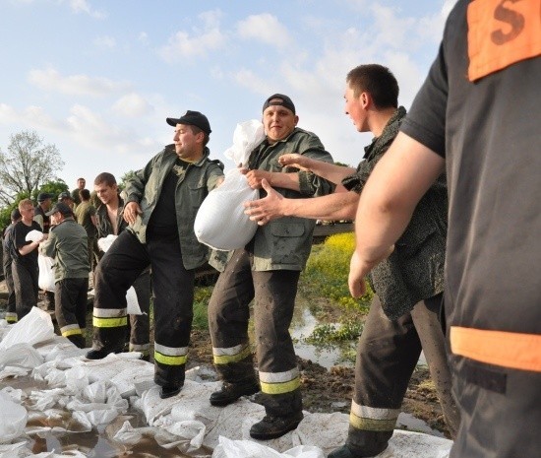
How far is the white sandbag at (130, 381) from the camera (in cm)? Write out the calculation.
Endpoints: (118, 391), (153, 366)
Physical size ≈ 29.5 cm
Size in the image = √((153 - 118)² + (391 - 366)²) = 43 px
Focal length ≈ 610 px
Distance from the camera = focal length × physical size / size in the image = 610 × 29.5 / 43 = 418.5 cm
